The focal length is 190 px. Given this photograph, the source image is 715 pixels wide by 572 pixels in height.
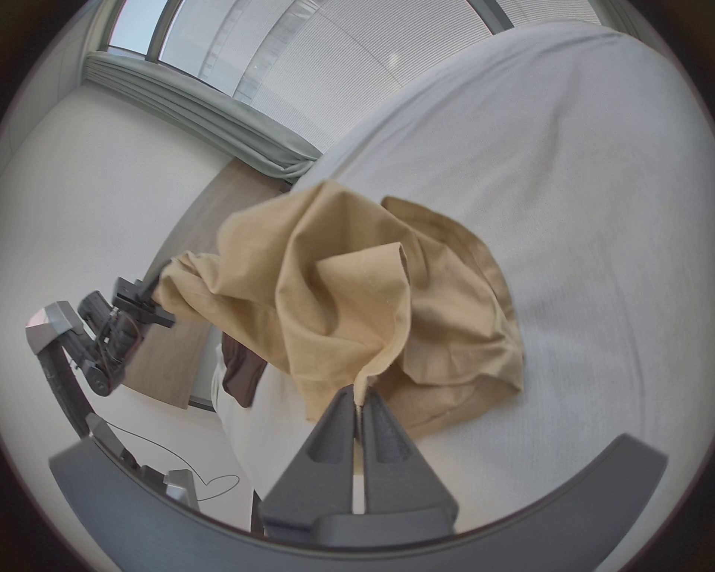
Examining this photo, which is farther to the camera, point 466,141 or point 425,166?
point 425,166

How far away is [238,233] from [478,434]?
237 mm

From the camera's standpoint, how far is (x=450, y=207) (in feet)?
0.578

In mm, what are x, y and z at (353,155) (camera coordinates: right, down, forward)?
(-10, -381, 498)

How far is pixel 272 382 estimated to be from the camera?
306 mm

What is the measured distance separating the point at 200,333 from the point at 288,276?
0.922m

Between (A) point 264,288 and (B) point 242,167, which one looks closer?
(A) point 264,288

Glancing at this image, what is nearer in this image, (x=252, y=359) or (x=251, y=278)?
(x=251, y=278)

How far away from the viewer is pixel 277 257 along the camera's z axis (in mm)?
143

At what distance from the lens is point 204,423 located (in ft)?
1.853

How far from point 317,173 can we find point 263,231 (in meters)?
0.824

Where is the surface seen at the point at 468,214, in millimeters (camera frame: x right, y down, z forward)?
(102, -66, 157)

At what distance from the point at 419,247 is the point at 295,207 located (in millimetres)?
96

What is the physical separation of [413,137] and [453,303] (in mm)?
342

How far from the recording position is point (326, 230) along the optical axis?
0.408ft

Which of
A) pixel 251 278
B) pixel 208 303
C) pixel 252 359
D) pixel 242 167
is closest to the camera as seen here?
pixel 251 278

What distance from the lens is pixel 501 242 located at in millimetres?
126

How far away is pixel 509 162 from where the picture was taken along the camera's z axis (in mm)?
136

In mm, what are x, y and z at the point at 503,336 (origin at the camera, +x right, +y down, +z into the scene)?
(81, 28, 89)

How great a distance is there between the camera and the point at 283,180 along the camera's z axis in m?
1.224

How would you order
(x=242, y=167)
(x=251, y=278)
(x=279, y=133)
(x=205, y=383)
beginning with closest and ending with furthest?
(x=251, y=278) < (x=205, y=383) < (x=279, y=133) < (x=242, y=167)

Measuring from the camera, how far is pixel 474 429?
9.1 centimetres

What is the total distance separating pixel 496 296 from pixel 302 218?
138 millimetres
